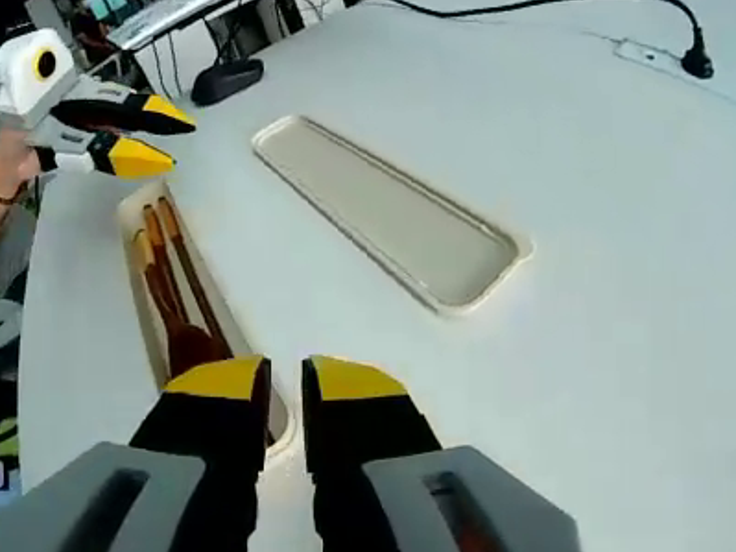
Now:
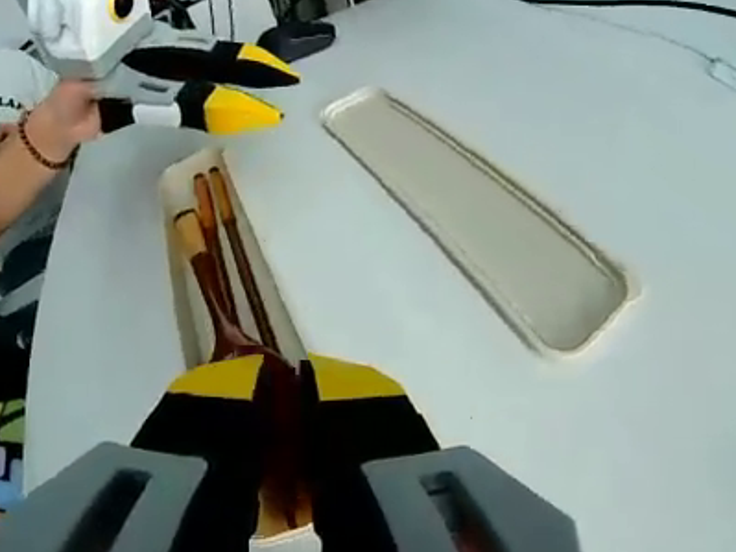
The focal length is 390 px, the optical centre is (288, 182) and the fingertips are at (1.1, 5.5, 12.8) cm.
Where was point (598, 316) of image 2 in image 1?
[490, 275]
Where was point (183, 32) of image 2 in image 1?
[104, 84]
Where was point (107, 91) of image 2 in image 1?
[36, 140]
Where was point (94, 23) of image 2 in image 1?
[22, 82]
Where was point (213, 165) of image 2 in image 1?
[160, 195]
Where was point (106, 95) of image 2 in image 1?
[35, 143]
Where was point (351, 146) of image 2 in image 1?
[277, 167]
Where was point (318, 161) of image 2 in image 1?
[249, 183]
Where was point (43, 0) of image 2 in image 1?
out of view
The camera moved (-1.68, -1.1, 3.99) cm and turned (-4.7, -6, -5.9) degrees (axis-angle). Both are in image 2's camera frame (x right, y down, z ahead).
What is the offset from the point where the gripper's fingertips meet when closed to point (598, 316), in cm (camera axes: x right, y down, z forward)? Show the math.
Same point in image 1: (490, 275)
Lens distortion: too large to triangulate
Estimated depth ≈ 11.3 cm
Right of the camera ≈ 12.5 cm
Down from the camera ≈ 5.4 cm
Offset = (right, down, depth) - fingertips = (12.5, 5.4, 11.3) - (1.1, 5.5, 12.8) = (11.4, -0.1, -1.5) cm
Between the fingers? no
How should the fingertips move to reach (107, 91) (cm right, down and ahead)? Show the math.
Same point in image 1: (36, 140)
Lens distortion: too large to triangulate
Estimated depth ≈ 24.7 cm
Right of the camera ≈ -12.6 cm
Down from the camera ≈ -6.3 cm
Offset = (right, down, depth) - fingertips = (-12.6, -6.3, 24.7) - (1.1, 5.5, 12.8) = (-13.7, -11.8, 11.9) cm
Between the fingers? no
